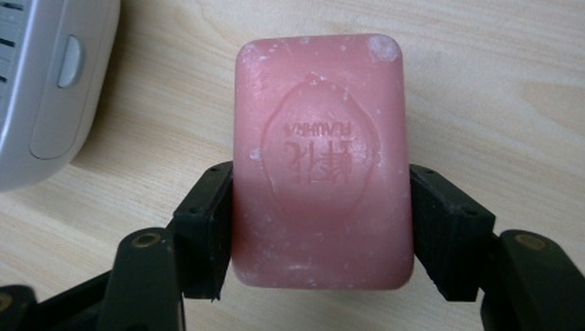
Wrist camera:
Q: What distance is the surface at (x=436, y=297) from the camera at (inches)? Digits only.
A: 5.4
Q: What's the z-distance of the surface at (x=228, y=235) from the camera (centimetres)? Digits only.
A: 8.0
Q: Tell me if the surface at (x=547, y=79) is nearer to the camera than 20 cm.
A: Yes.
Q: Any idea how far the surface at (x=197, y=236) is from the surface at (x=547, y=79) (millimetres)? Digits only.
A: 150
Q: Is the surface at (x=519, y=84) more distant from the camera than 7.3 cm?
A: Yes.
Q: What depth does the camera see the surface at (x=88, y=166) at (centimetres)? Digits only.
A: 16.7
